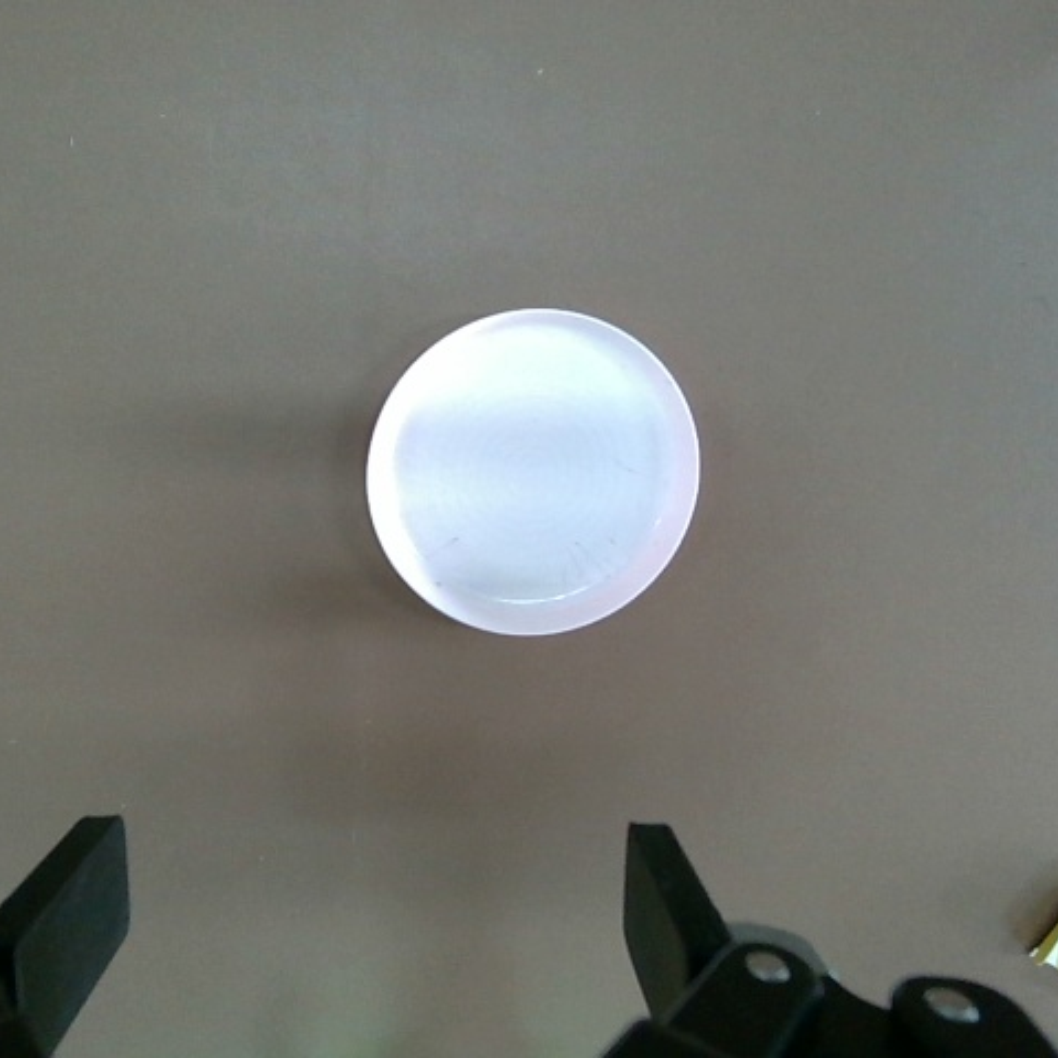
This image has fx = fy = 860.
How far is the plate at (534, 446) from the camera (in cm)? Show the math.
Real size ≈ 18.3 cm
Edge pixels: (366, 471), (697, 471)
Apparent size = 697 − 366 = 331 px
Distance from the camera = focal length × real size / apparent size = 860 × 18.3 / 331 = 47.5 cm
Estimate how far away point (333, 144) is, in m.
0.432
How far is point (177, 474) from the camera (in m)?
0.477
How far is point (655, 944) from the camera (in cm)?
12.8
